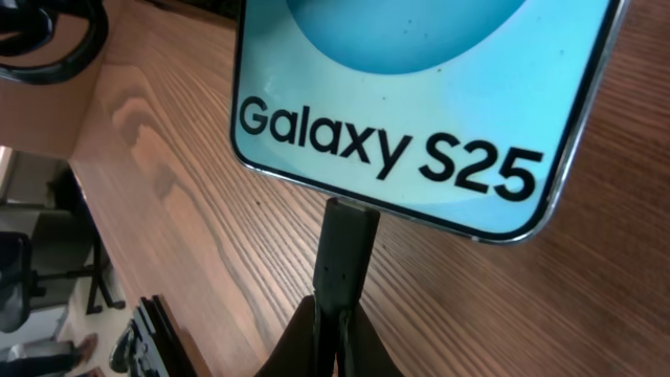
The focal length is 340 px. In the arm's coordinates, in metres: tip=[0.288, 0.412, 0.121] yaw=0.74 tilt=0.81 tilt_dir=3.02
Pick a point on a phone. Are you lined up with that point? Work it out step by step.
Phone: at (412, 101)
Going straight down, the gripper lands at: (455, 276)
Error right in the picture ≈ 0.035 m, after correcting for the viewing angle (in raw pixels, the point is left of the landing spot)
Error up in the picture ≈ 0.045 m
Picture right, in the arm's axes = (cos(yaw), sin(yaw)) = (cos(0.74), sin(0.74)) = (0.738, 0.674)
Picture up, in the arm's axes = (-sin(yaw), cos(yaw)) = (-0.674, 0.738)
Move = error right × picture right + error up × picture up = 0.035 × (0.738, 0.674) + 0.045 × (-0.674, 0.738) = (-0.004, 0.057) m
Goal = tip + move = (0.288, 0.412) + (-0.004, 0.057) = (0.284, 0.469) m
Distance to move = √((-0.004)² + 0.057²) = 0.057 m
Lined up (within 0.02 m)? 0.057 ≥ 0.02, so no
